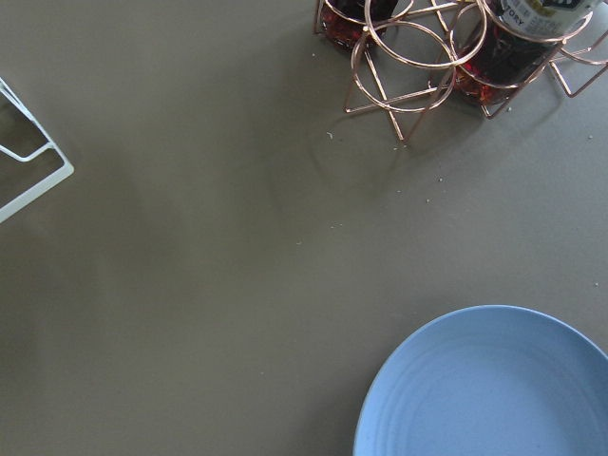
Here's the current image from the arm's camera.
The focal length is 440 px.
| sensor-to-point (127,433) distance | 12.9 in |
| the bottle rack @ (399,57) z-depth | 11.6 in |
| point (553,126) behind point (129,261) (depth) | 2.3 in |
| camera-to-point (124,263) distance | 14.2 in |
